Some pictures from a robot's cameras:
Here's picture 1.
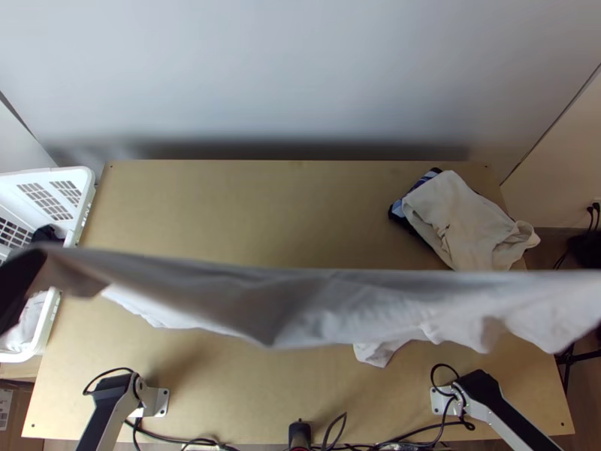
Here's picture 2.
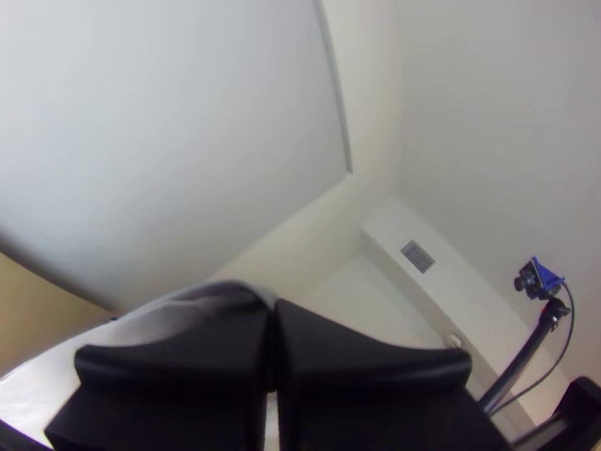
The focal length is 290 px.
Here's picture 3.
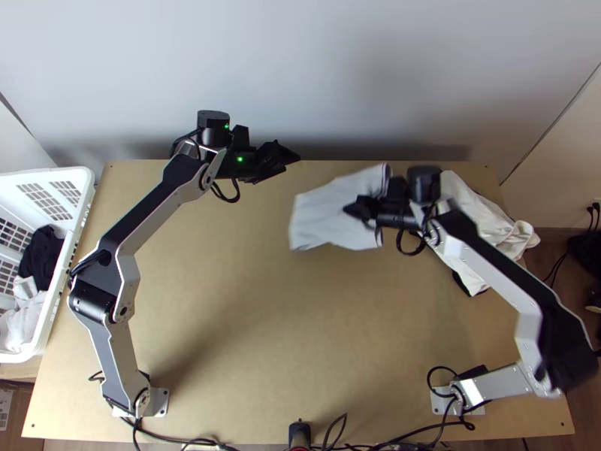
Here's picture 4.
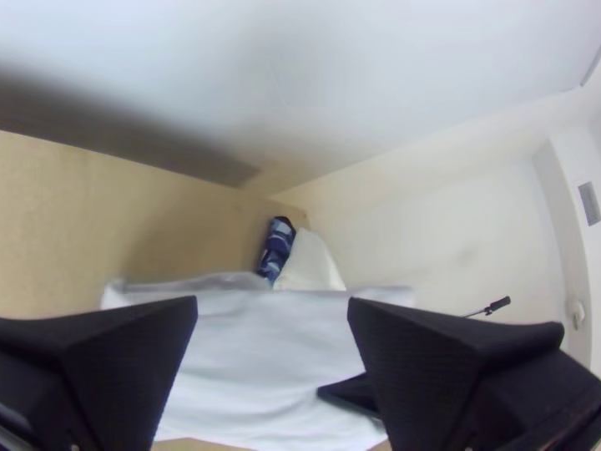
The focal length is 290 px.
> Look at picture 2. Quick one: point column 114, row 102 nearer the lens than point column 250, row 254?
Yes
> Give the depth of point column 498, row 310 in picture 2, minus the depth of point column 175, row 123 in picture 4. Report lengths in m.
0.98 m
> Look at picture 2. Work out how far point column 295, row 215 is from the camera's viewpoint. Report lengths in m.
1.46 m
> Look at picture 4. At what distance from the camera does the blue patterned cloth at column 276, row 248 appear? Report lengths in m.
0.52 m
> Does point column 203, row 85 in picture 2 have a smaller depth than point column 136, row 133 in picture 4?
No
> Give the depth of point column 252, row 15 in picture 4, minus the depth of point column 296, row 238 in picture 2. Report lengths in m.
-1.27 m
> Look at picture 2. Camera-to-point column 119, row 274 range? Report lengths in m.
0.99 m
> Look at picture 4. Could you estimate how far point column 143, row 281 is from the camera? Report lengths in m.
0.29 m
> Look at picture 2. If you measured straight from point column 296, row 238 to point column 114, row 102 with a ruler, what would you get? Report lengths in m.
1.18 m
